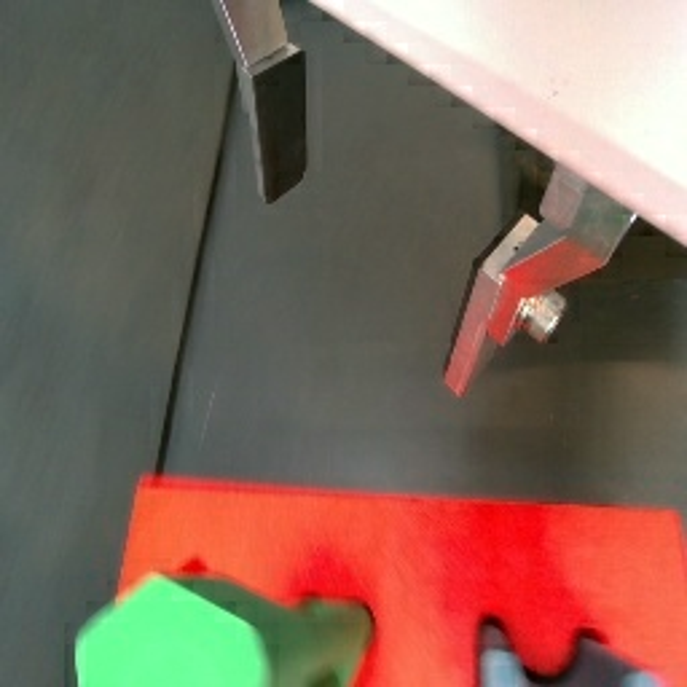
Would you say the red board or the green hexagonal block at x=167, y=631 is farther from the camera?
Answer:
red board
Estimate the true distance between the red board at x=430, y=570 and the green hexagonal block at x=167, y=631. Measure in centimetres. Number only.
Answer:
10.9
